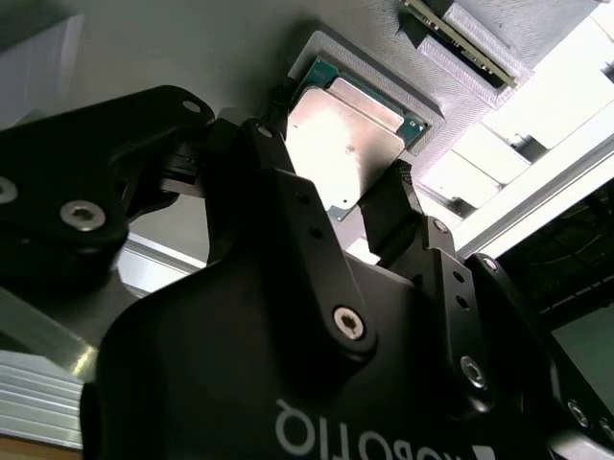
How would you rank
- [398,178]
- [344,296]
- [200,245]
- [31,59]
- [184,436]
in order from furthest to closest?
1. [200,245]
2. [398,178]
3. [31,59]
4. [344,296]
5. [184,436]

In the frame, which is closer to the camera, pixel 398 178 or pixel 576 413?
pixel 576 413

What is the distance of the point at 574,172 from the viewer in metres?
0.17

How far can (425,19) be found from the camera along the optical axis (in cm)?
10.9

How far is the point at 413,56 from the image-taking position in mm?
130

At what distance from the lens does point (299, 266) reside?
74 mm

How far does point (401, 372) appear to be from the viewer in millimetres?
77

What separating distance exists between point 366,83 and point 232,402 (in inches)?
4.37

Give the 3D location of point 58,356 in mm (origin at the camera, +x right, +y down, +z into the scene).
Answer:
(-40, 21, 61)

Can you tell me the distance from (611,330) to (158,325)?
1.31 metres

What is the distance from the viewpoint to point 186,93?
11.2 cm

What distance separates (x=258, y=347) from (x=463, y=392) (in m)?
0.04

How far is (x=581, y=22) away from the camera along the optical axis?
12.5cm

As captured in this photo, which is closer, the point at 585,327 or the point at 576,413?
the point at 576,413

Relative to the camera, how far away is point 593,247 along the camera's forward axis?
133.5 centimetres

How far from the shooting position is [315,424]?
0.06 meters

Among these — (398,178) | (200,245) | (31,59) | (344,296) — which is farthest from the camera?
(200,245)

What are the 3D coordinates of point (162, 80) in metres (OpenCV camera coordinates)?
(-0.052, -0.055, 0.139)

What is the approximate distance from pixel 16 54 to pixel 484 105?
15.5cm

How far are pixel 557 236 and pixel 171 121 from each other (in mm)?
1509

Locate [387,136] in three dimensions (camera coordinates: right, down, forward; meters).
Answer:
(0.030, -0.034, 0.140)

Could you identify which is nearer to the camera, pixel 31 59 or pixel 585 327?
pixel 31 59

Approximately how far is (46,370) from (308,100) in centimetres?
32.9
